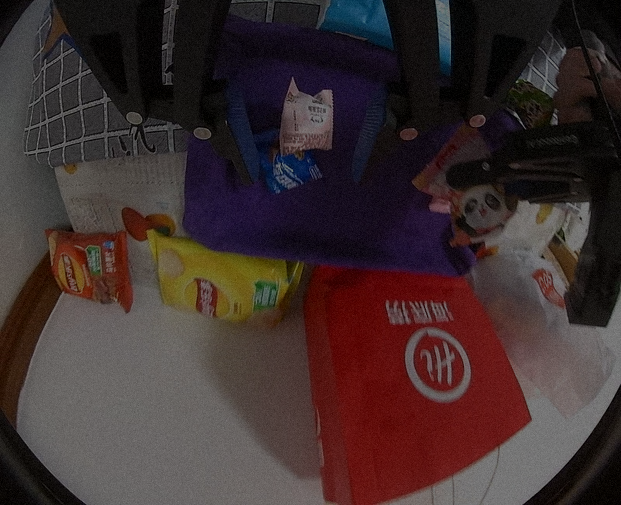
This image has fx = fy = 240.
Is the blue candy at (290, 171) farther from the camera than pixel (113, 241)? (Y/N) N
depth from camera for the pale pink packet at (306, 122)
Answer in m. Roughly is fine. I'd say 0.15 m.
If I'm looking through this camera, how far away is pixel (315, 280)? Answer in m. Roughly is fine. That's 0.27 m.
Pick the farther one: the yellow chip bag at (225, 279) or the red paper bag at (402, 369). The more distant is the yellow chip bag.
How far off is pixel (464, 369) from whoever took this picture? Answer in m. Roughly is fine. It's about 0.18 m away.
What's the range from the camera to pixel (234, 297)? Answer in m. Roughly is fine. It's about 0.26 m away.
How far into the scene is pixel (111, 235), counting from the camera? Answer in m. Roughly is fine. Depth: 0.25 m.
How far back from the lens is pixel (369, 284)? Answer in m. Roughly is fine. Roughly 0.25 m.
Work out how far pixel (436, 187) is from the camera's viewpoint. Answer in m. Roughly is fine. Roughly 0.17 m.
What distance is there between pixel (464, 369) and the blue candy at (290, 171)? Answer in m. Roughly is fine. Around 0.26 m.
